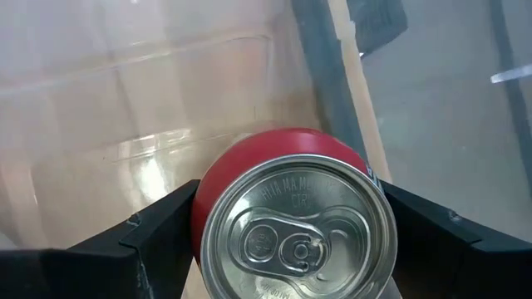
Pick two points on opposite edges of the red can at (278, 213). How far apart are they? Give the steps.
Real size ≈ 6.0 cm
Edges: (192, 214), (391, 212)
Size in pixels = √((391 − 192)² + (214 − 212)²) = 199 px
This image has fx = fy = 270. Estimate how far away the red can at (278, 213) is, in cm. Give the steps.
Depth = focal length × real size / size in pixels = 270 × 6.0 / 199 = 8.1 cm
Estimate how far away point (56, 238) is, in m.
0.195
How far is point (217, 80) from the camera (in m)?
0.209
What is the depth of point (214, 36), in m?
0.209
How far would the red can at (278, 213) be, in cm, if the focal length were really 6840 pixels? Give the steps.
Depth = focal length × real size / size in pixels = 6840 × 6.0 / 199 = 206.2 cm
